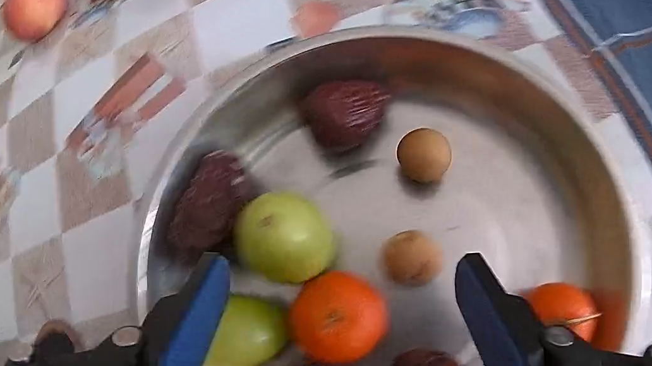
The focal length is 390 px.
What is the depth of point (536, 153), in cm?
16.9
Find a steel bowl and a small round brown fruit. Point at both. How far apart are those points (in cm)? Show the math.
Steel bowl: pixel (532, 196), depth ≈ 16.8 cm
Small round brown fruit: pixel (423, 150), depth ≈ 16.9 cm
Gap in the image plane ≈ 5.9 cm
Depth gap = 16.9 - 16.8 = 0.1 cm
Straight-line distance = √(gap in the image plane² + depth gap²) = √(5.9² + 0.1²) = 5.9 cm
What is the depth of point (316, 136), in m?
0.180
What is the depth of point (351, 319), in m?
0.134
